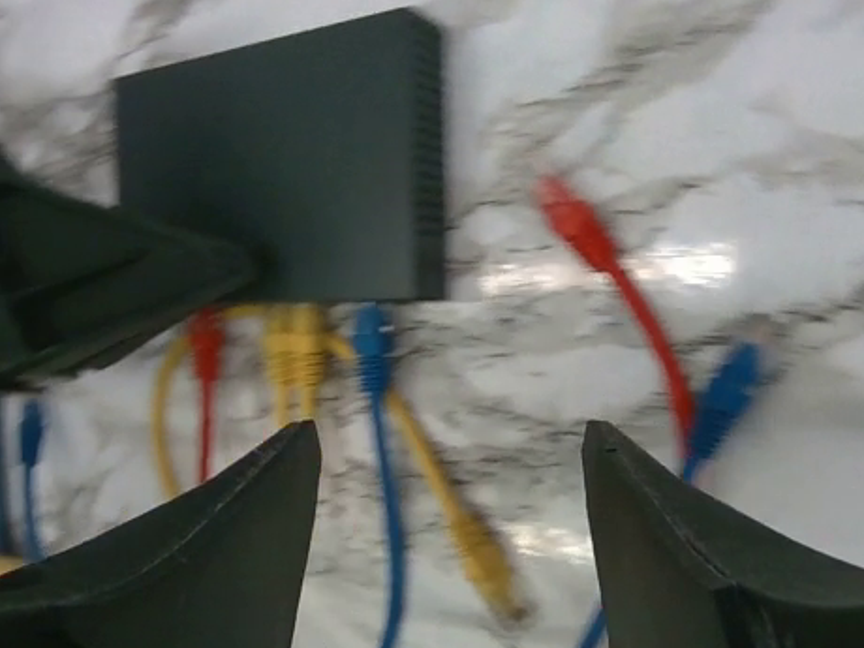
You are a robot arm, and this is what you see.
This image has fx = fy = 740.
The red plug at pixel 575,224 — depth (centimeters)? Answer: 24.0
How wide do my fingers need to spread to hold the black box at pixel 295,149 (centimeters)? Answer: 9.6
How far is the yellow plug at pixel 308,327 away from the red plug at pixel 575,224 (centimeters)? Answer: 11.1
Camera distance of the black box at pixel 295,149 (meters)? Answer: 0.271
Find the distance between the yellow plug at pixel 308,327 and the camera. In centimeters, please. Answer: 28.4
